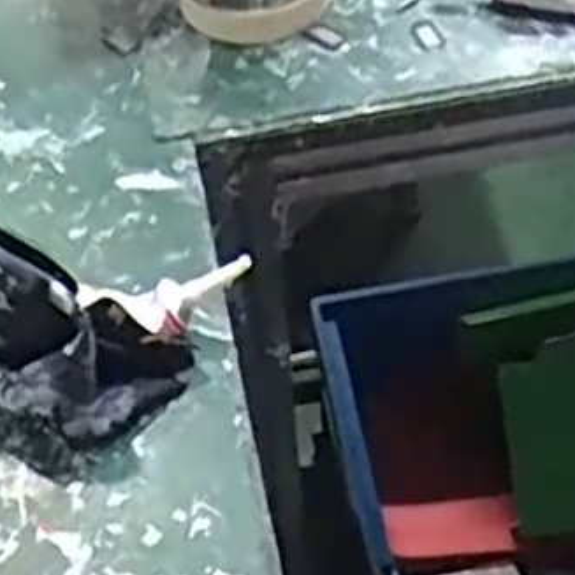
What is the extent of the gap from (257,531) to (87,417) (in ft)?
0.27

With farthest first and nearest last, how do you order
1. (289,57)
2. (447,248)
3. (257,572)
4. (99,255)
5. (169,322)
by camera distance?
(447,248)
(289,57)
(99,255)
(169,322)
(257,572)

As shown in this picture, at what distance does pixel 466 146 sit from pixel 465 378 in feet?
1.71

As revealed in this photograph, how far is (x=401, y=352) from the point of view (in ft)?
3.77

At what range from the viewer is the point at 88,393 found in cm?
48.8

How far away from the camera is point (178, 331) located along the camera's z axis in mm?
516

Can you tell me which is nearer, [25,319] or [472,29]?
[25,319]

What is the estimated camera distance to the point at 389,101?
622mm

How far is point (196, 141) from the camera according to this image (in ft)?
2.03

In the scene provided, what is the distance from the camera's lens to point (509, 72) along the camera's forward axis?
633 millimetres

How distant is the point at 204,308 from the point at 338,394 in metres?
0.59

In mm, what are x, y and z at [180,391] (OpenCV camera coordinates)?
(-46, 44, 514)

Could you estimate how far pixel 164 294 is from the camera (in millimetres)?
526

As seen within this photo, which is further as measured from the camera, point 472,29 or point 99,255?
point 472,29

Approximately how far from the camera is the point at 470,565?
1.11 m

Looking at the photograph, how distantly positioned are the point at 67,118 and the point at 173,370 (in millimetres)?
179

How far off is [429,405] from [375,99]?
56.6 cm

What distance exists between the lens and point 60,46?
668 mm

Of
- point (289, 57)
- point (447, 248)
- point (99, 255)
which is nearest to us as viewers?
point (99, 255)

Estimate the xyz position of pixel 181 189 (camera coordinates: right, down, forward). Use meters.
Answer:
(-0.052, -0.048, 0.594)

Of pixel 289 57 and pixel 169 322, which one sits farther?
pixel 289 57

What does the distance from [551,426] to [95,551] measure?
2.478 feet

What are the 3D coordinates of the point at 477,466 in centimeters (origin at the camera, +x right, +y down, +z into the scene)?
(17.7, 16.8, 114.3)
